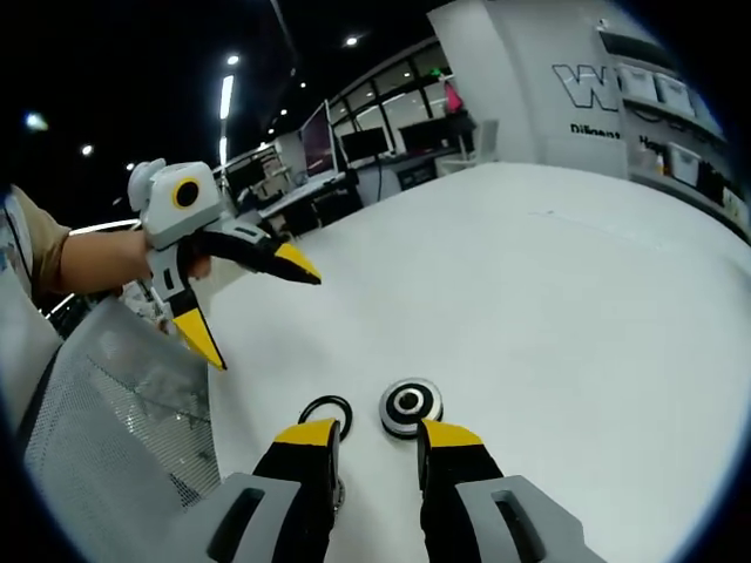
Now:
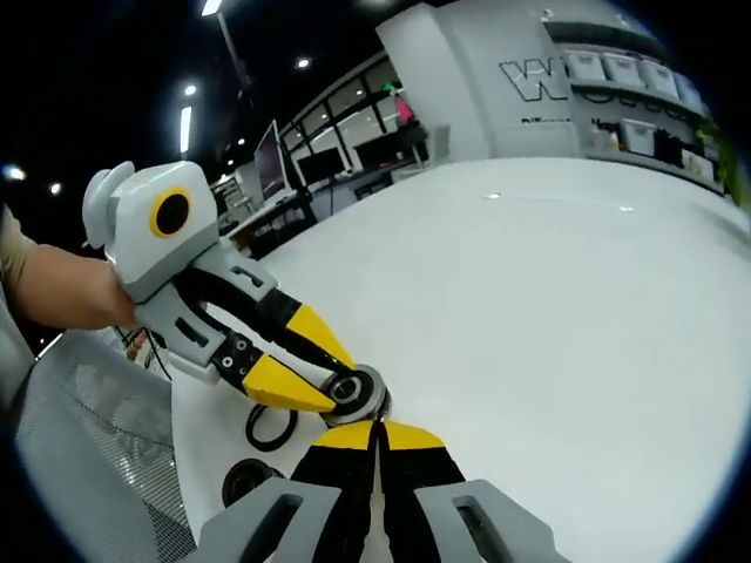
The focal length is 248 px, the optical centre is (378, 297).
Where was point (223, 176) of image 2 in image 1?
[262, 144]
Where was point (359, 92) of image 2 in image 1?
[407, 74]
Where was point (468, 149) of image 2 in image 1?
[516, 148]
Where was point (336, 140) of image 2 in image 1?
[381, 119]
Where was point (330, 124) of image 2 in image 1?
[375, 103]
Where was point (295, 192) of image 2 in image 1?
[342, 175]
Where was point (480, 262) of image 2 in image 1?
[527, 287]
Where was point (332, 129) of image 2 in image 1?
[377, 108]
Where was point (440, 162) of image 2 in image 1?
[486, 158]
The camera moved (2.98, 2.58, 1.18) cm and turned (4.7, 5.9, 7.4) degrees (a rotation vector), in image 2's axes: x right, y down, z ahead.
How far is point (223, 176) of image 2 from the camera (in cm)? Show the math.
In image 1: (262, 144)
Lens distortion: too large to triangulate
Depth by eye ≈ 368.0 cm
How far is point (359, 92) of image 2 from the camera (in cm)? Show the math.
In image 1: (407, 74)
Lens distortion: too large to triangulate
Depth by eye ≈ 257.4 cm
